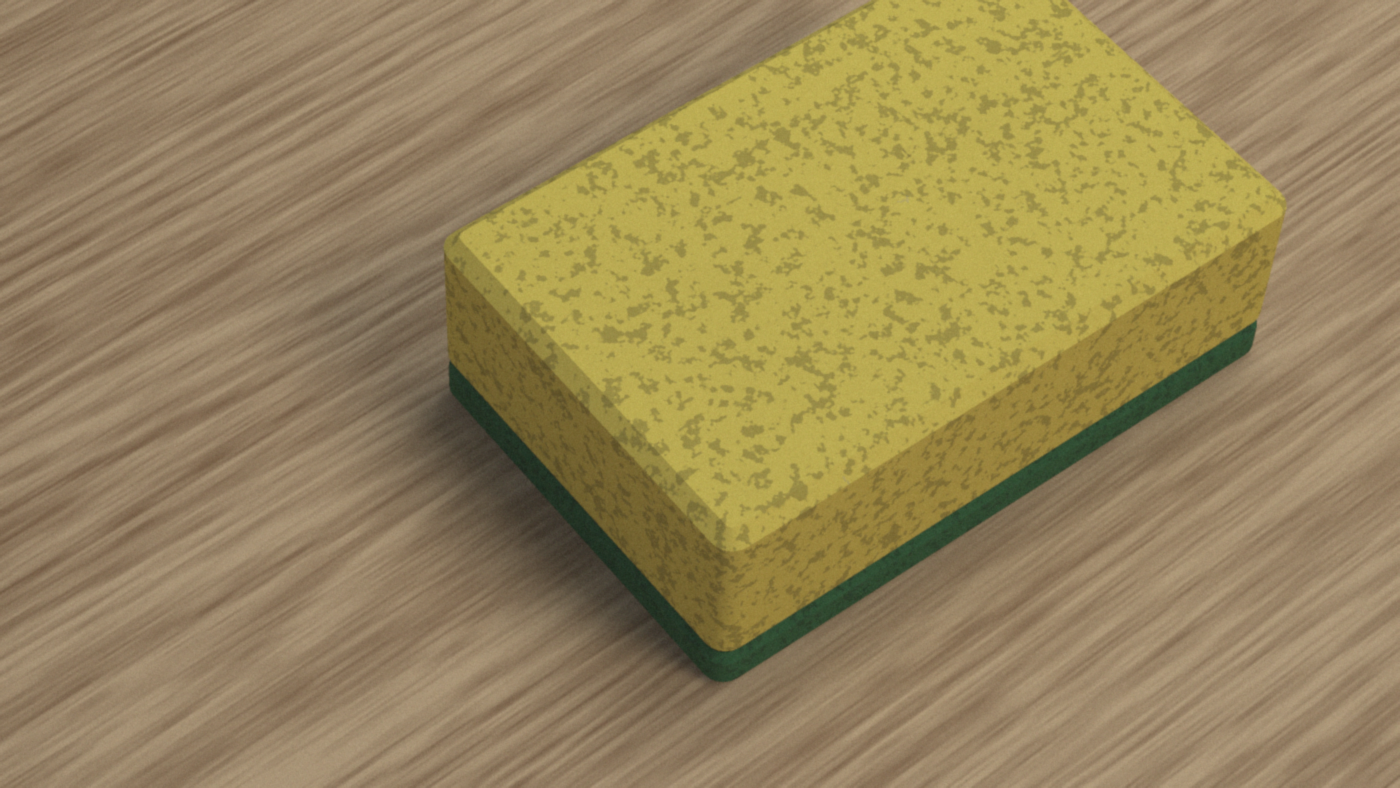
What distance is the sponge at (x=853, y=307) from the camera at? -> approx. 44.2cm
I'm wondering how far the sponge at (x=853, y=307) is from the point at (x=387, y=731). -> approx. 7.7cm
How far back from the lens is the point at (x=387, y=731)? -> approx. 44.0cm
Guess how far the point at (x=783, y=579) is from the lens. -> approx. 43.5cm
